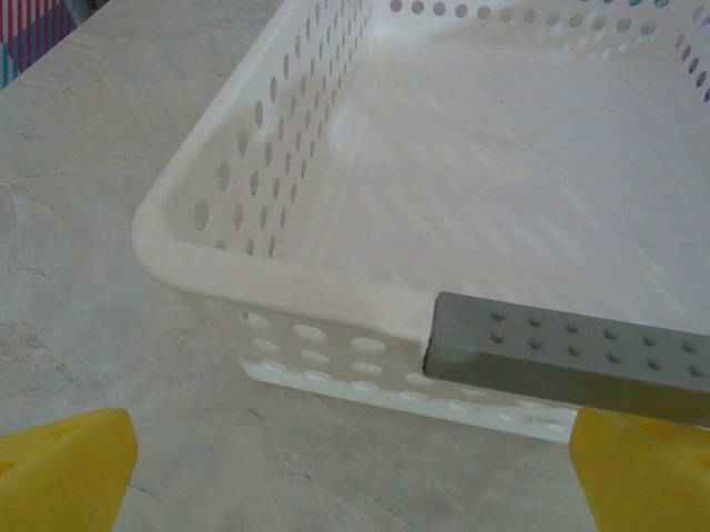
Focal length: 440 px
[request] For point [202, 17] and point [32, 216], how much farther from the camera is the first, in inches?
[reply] 5
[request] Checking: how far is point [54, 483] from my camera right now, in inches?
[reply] 3
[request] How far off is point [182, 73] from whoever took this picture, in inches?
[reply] 11
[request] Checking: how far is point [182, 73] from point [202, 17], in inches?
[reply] 3
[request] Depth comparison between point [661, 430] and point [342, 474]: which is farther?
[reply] point [342, 474]
